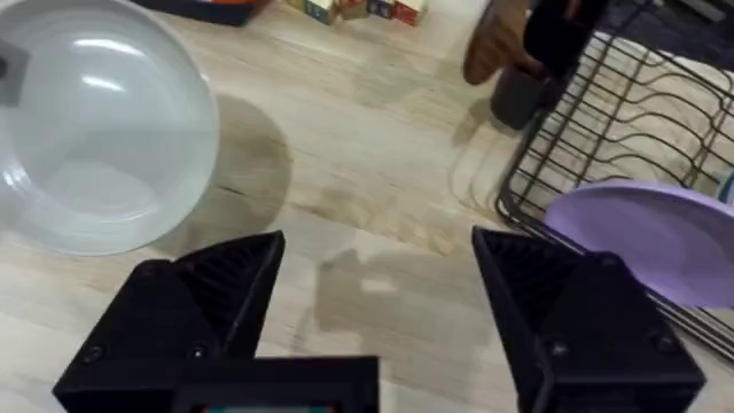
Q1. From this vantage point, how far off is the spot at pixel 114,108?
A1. roughly 29.6 cm

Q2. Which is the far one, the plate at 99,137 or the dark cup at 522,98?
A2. the dark cup

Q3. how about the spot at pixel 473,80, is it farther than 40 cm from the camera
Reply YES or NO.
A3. NO

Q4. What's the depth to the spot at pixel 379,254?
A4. roughly 44.2 cm

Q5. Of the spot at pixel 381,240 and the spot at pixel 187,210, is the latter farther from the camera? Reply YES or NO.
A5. NO

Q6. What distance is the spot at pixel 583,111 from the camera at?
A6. roughly 48.2 cm

